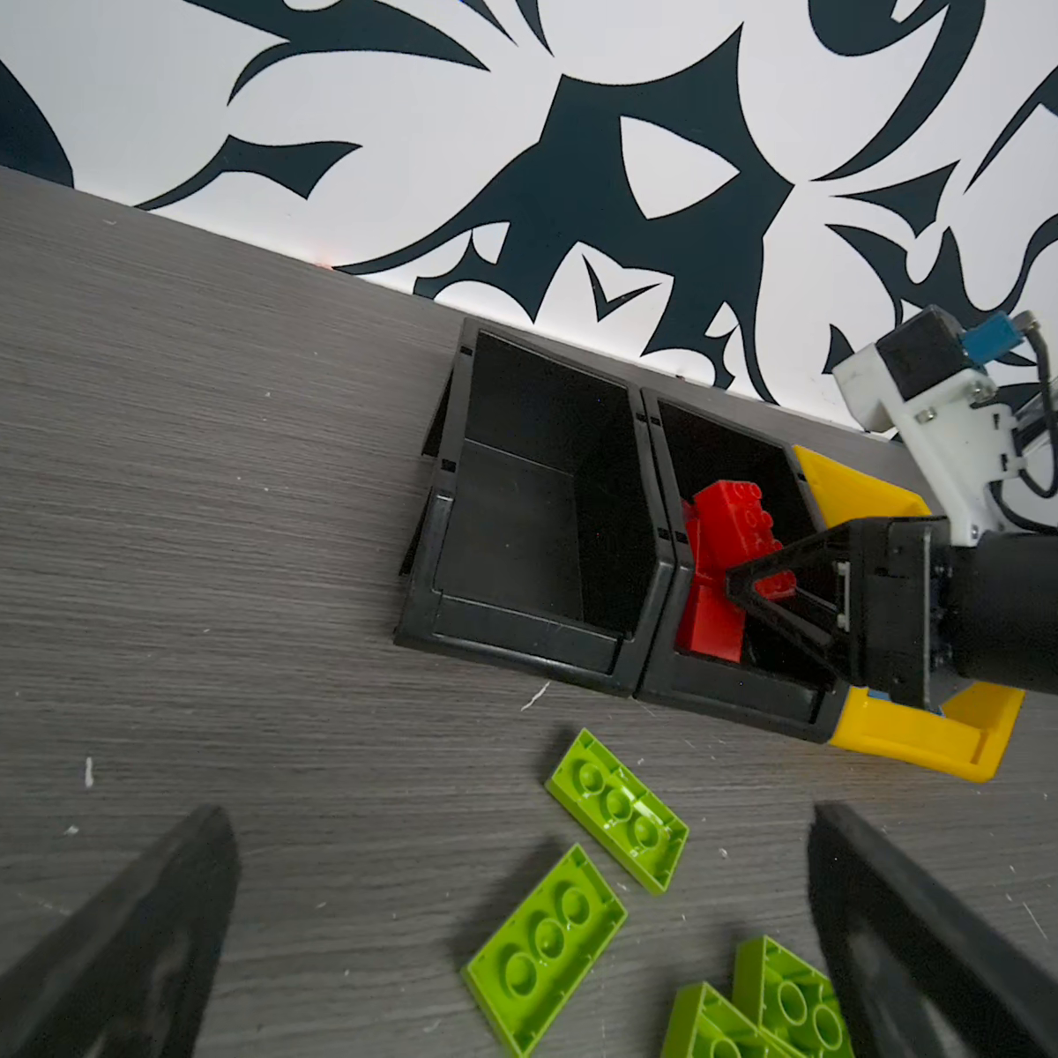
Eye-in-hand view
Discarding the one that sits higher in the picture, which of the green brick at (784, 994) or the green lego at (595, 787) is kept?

the green brick

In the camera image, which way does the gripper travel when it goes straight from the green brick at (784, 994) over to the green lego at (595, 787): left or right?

left

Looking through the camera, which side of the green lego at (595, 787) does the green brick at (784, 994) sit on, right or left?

right

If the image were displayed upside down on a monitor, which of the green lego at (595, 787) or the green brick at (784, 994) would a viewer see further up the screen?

the green brick

